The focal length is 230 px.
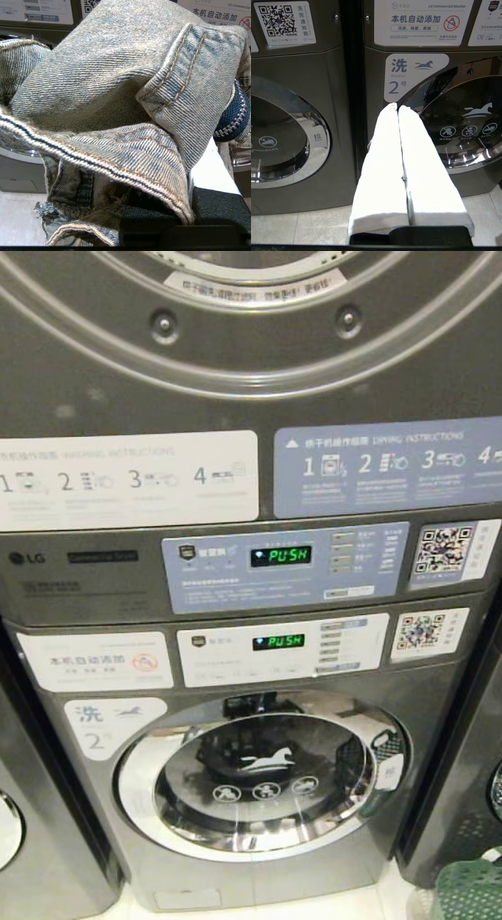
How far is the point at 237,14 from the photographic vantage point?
45.6cm

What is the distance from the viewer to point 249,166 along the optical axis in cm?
87.2

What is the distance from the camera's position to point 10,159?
3.056ft

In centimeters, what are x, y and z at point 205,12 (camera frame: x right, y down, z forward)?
(16.8, -24.1, 46.4)

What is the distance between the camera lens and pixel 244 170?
2.932ft

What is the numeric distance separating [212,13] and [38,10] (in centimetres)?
36.5

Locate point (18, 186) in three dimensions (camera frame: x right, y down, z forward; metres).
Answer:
(-0.489, 0.283, 1.110)

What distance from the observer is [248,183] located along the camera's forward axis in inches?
39.32

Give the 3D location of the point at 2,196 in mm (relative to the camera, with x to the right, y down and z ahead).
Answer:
(-585, 341, 1166)

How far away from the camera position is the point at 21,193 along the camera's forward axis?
117.0cm

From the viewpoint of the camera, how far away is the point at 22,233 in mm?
1058

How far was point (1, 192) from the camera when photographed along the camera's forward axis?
1179 mm

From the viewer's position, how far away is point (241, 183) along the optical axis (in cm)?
98.9
